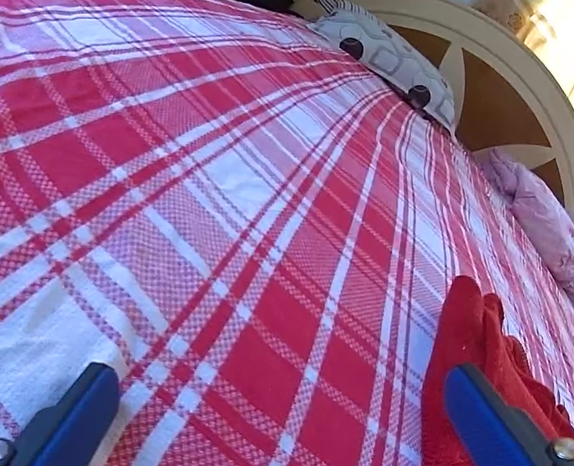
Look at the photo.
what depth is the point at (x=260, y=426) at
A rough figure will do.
In this image, the depth of the point at (x=260, y=426) is roughly 13 centimetres.
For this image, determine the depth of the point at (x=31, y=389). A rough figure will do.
The point at (x=31, y=389) sits 9 centimetres from the camera.
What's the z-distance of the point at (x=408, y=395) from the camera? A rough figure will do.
From the viewpoint of this photo, the point at (x=408, y=395) is 20 centimetres away.
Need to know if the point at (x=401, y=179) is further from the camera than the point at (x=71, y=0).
yes
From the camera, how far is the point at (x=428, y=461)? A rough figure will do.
The picture puts the point at (x=428, y=461) at a depth of 16 centimetres.
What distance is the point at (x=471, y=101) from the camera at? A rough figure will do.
Along the camera's viewing axis, the point at (x=471, y=101) is 147 centimetres out.
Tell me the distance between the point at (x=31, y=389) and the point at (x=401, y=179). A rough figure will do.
As the crow flies, the point at (x=31, y=389) to the point at (x=401, y=179) is 44 centimetres.
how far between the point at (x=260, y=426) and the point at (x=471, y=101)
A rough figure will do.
The distance of the point at (x=260, y=426) from the point at (x=471, y=101) is about 169 centimetres.
